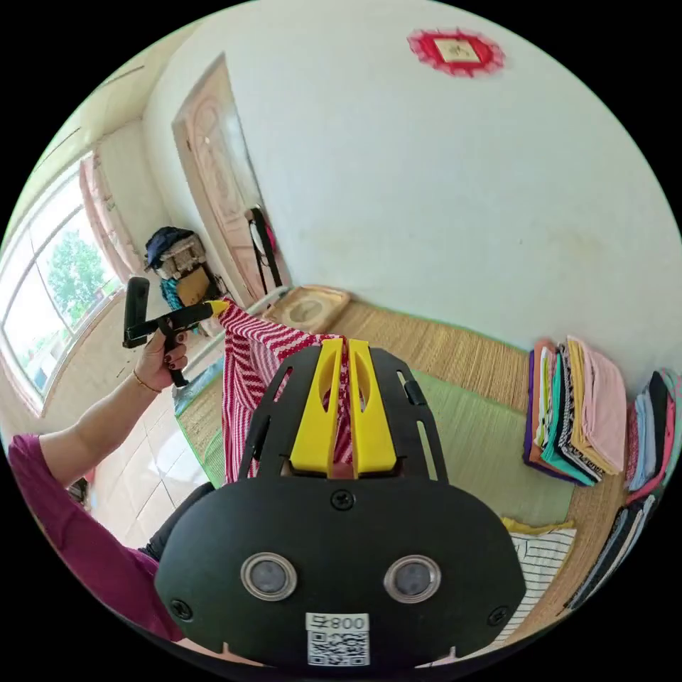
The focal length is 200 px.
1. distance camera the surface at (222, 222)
Close to 137.7 cm.
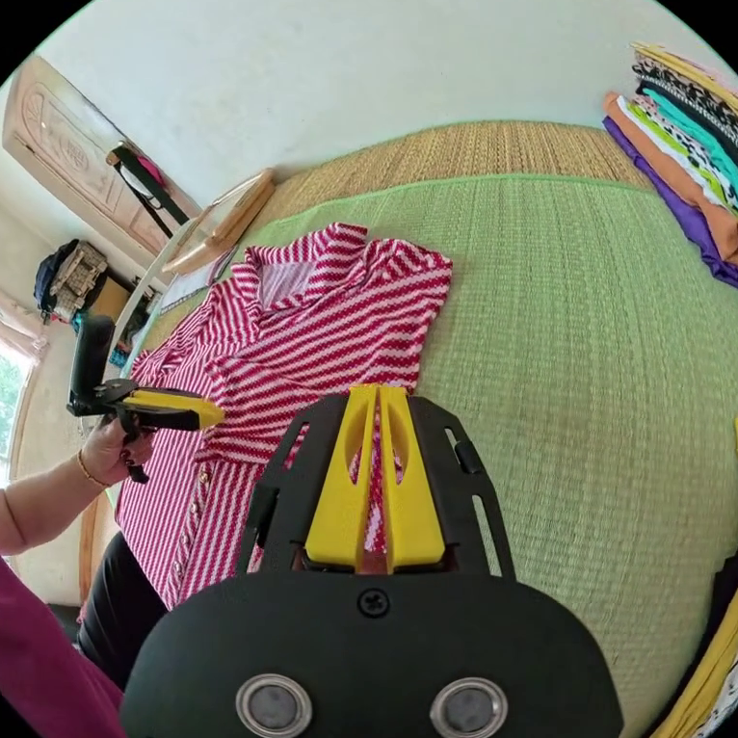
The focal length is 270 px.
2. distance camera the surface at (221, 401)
Close to 36.9 cm.
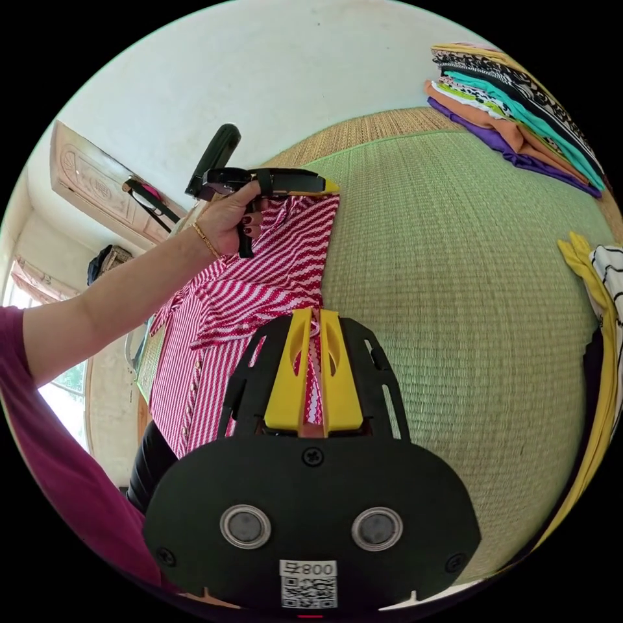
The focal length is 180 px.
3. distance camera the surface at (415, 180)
Close to 22.3 cm.
